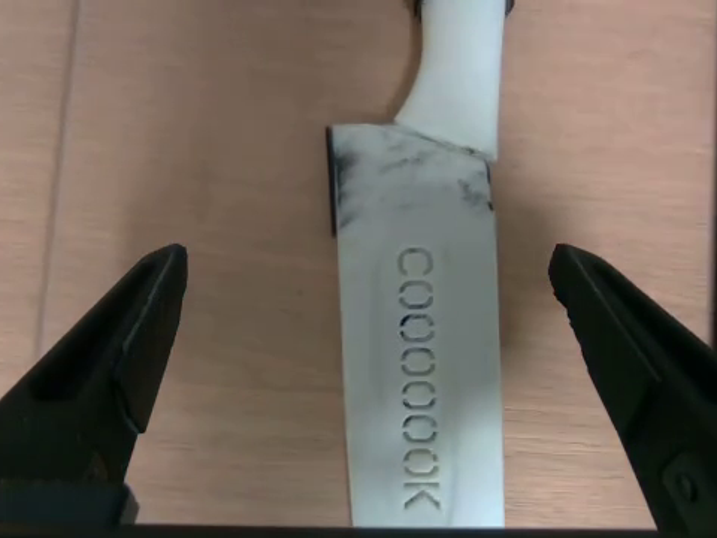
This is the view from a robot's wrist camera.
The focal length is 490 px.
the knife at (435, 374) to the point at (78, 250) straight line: 111 millimetres
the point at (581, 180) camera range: 156 millimetres
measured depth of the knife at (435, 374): 136 millimetres
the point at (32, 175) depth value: 144 millimetres
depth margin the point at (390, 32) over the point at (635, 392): 63 millimetres
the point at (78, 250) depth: 142 millimetres
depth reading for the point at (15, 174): 143 millimetres
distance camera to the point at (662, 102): 161 millimetres
